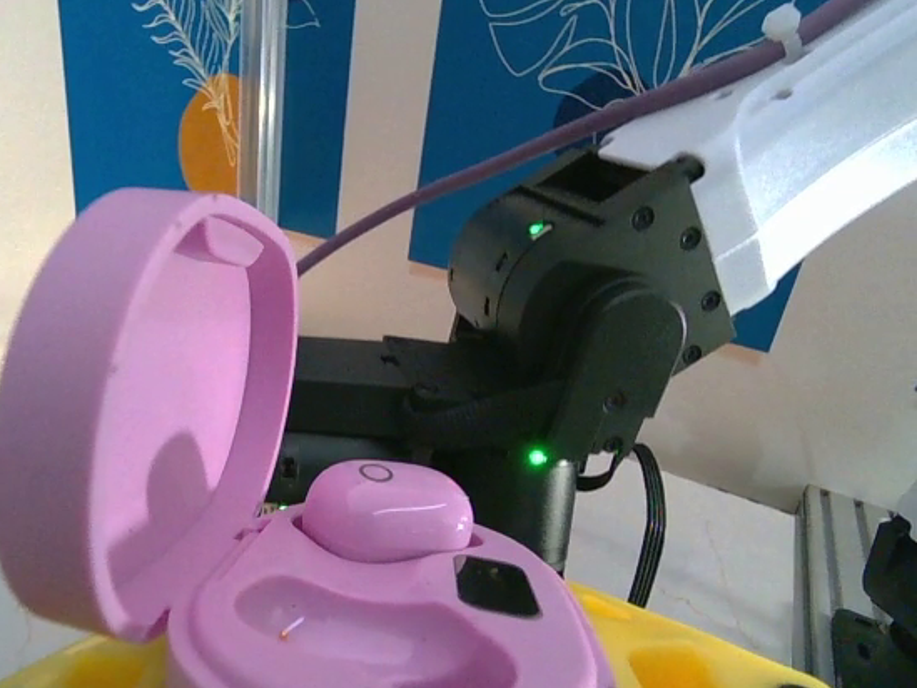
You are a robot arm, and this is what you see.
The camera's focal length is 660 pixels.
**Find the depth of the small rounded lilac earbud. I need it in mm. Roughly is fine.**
87

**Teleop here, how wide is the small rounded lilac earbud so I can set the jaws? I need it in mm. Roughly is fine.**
24

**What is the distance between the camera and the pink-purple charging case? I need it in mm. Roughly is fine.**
89

